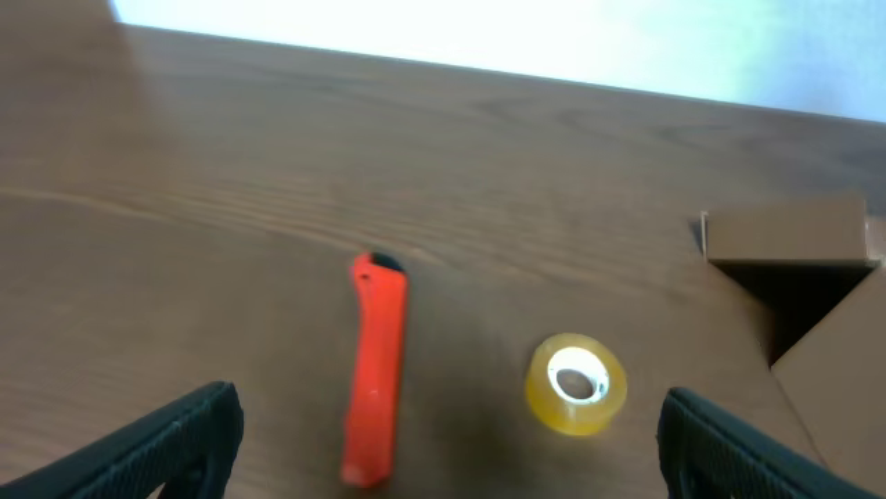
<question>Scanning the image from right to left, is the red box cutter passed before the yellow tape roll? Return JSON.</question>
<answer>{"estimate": "no"}</answer>
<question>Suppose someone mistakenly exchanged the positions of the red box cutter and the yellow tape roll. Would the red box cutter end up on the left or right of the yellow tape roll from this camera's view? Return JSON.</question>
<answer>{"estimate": "right"}</answer>
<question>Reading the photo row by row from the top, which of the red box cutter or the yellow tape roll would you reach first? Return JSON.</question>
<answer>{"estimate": "the red box cutter"}</answer>
